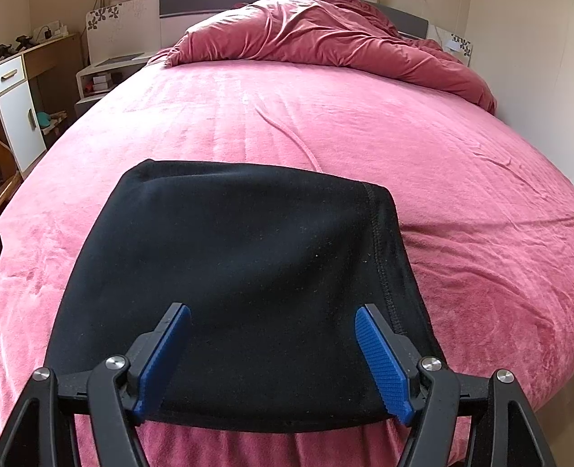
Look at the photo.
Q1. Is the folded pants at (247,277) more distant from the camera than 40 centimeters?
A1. Nope

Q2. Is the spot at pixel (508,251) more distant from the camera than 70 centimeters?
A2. Nope

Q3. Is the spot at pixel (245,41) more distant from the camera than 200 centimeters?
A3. Nope

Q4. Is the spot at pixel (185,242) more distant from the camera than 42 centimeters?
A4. Nope

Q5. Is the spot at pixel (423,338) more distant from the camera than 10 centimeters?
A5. Yep

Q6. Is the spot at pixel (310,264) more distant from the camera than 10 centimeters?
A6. Yep

